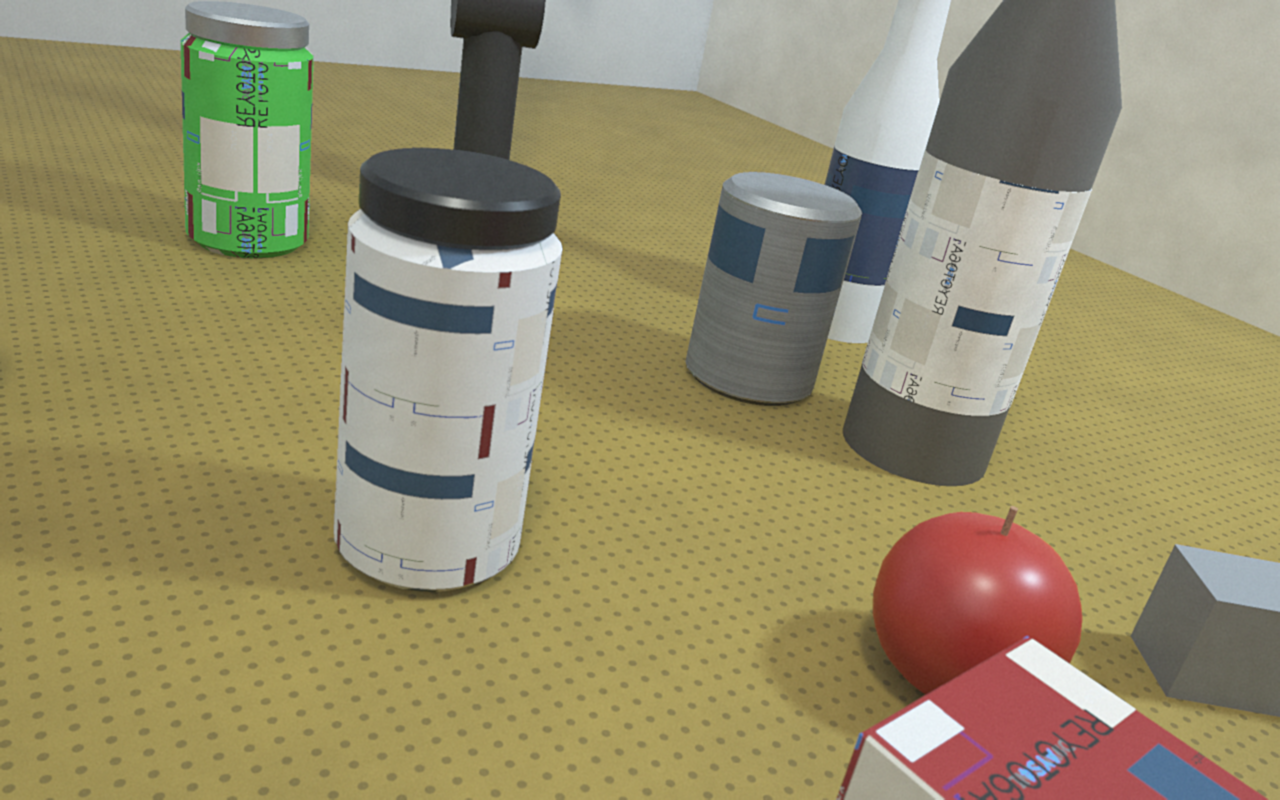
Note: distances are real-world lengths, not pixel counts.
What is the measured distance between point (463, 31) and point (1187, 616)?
55.6 cm

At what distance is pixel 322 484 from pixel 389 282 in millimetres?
135

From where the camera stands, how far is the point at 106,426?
0.417 m

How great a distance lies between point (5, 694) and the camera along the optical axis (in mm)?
285

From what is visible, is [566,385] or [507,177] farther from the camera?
[566,385]

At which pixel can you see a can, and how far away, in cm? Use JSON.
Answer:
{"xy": [770, 287], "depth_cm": 51.1}

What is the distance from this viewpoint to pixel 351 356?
32.5cm

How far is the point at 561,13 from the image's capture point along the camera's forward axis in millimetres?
1321

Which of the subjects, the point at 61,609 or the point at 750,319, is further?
the point at 750,319

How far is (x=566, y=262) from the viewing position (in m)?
0.700

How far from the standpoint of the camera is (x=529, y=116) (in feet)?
3.665

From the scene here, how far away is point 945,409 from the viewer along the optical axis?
0.479 meters

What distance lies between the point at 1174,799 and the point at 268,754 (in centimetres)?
23.1

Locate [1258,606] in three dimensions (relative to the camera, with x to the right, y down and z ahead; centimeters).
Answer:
(22.0, 7.3, 35.8)

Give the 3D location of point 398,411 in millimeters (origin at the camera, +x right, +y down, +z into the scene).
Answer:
(-77, 4, 320)

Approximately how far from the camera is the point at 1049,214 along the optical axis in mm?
438

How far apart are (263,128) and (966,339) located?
1.309 ft

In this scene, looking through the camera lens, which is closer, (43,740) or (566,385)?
(43,740)
